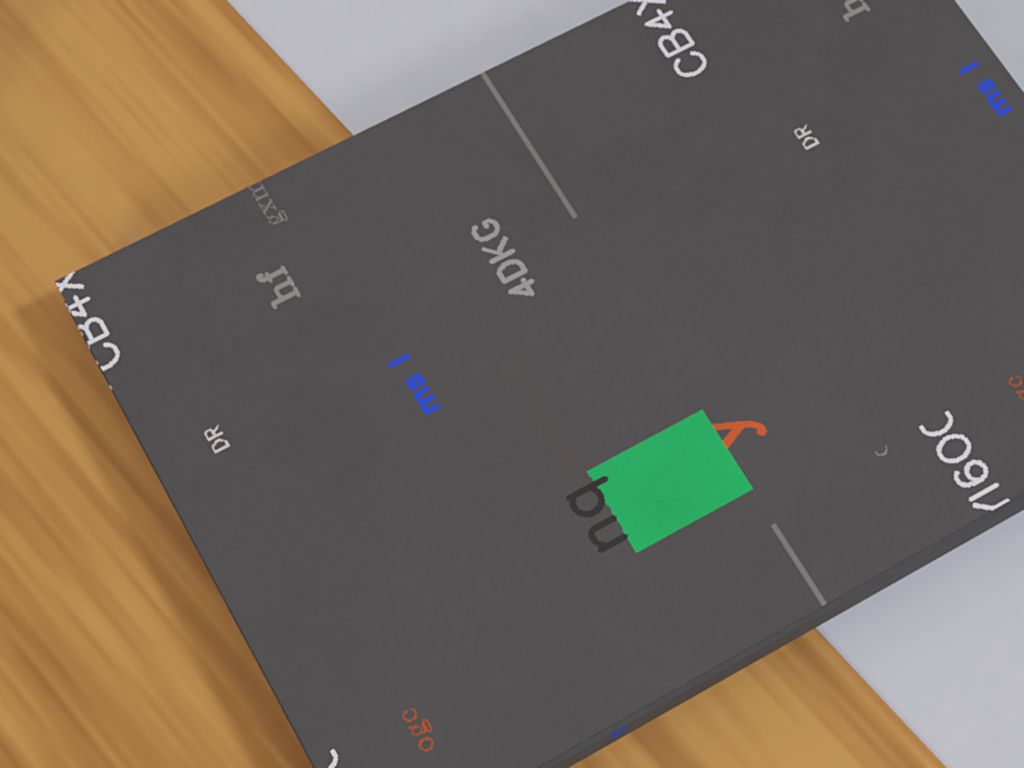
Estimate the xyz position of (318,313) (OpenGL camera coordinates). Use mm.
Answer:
(-35, 13, -378)

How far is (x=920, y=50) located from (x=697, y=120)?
0.149ft

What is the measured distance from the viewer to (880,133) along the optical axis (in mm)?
393

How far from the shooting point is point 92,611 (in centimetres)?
36.7

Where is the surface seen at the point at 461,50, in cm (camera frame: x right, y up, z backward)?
(-1.0, 6.5, -41.1)

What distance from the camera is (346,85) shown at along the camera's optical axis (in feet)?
1.337

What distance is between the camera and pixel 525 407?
37.2 centimetres

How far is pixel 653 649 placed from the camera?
1.167 ft

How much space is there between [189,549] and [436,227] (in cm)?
7.3

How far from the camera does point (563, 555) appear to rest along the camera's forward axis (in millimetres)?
362

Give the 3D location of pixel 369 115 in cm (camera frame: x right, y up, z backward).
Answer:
(-2.7, 5.1, -40.5)

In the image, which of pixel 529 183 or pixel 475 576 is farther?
pixel 529 183

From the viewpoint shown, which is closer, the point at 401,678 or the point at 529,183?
the point at 401,678

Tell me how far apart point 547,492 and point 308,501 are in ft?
0.135

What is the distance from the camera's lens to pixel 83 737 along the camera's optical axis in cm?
35.9

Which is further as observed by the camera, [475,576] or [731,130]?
[731,130]

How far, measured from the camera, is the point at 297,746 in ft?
1.177

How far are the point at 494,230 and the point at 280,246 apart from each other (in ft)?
0.128

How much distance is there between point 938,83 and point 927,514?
0.086m

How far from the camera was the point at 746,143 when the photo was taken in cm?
39.2

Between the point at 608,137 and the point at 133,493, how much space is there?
0.356ft
